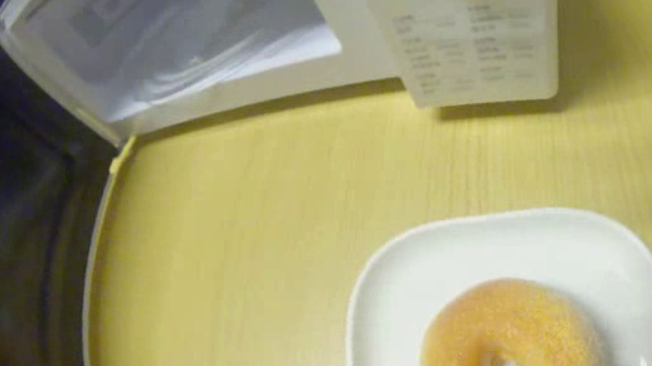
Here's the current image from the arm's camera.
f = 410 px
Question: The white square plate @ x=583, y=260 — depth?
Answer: about 0.143 m

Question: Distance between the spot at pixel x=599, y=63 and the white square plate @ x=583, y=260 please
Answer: about 0.144 m

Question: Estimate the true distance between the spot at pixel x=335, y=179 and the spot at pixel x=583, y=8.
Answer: about 0.222 m

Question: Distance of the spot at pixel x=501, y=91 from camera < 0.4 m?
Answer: yep

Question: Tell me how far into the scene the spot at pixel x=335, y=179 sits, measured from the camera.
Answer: about 0.244 m

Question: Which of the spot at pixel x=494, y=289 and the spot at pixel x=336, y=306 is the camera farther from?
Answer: the spot at pixel x=336, y=306

